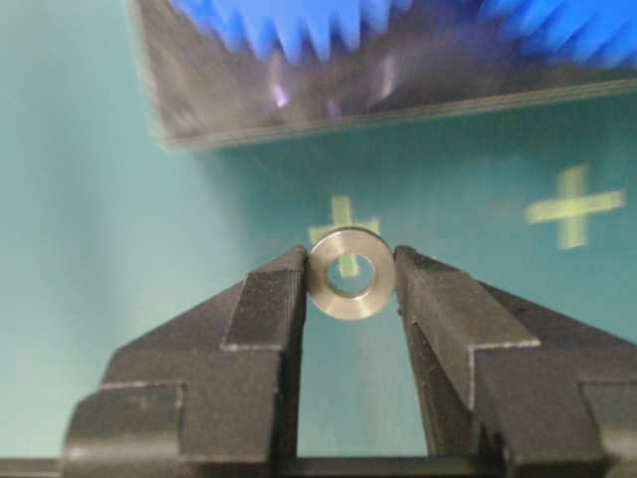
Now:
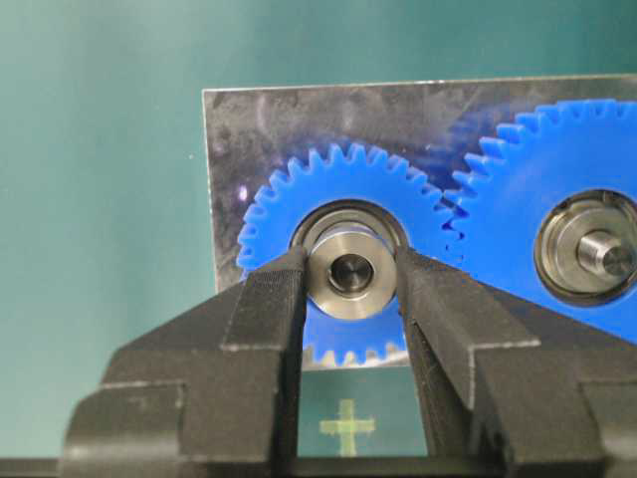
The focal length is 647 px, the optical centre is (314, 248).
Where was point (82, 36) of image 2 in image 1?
out of view
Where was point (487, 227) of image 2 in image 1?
out of view
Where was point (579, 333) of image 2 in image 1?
on the gripper
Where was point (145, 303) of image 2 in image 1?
[79, 95]
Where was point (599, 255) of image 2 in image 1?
out of view
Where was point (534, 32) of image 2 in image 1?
out of view
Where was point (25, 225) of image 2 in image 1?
out of view
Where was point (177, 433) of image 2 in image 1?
on the gripper
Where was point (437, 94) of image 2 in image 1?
out of view
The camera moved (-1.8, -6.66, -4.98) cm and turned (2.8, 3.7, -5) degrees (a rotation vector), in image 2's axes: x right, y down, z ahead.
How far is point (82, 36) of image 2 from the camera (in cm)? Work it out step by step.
Match in image 1: out of view, so can't triangulate
Depth by eye ≈ 23.0 cm
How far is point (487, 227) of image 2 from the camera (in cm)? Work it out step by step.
Match in image 1: out of view, so can't triangulate
Depth by eye ≈ 18.1 cm
